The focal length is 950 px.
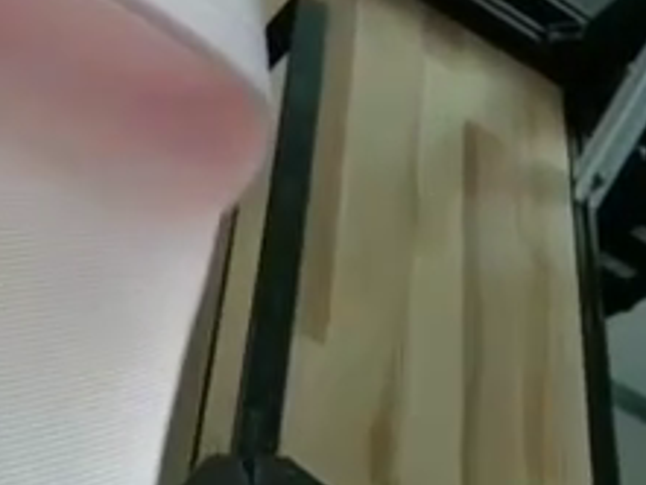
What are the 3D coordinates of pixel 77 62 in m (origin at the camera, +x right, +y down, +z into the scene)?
(-0.055, -0.040, 0.210)

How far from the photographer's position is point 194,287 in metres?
0.213

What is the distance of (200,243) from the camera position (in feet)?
0.718

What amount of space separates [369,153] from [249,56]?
373 millimetres

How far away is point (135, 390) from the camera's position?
192 millimetres

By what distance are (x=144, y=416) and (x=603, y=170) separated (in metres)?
0.585

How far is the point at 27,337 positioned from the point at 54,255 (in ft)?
0.069

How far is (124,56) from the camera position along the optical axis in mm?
211

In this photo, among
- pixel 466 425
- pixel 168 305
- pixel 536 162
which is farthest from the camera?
pixel 536 162

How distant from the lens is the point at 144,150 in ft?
0.717

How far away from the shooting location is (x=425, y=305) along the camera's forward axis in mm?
550

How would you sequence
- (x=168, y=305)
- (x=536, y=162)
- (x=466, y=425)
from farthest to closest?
(x=536, y=162) → (x=466, y=425) → (x=168, y=305)

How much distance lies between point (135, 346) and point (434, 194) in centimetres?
42.8

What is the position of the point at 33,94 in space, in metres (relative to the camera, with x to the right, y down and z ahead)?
(-0.065, -0.033, 0.208)

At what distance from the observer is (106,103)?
21.5 cm

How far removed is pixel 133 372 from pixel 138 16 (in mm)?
77

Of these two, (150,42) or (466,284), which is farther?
(466,284)

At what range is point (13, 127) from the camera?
204mm

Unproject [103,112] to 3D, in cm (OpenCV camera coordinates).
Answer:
(-5.0, -3.0, 21.5)

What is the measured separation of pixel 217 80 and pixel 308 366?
27.4 cm

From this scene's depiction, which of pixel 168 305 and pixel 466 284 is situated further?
pixel 466 284

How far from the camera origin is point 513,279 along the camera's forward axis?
614mm
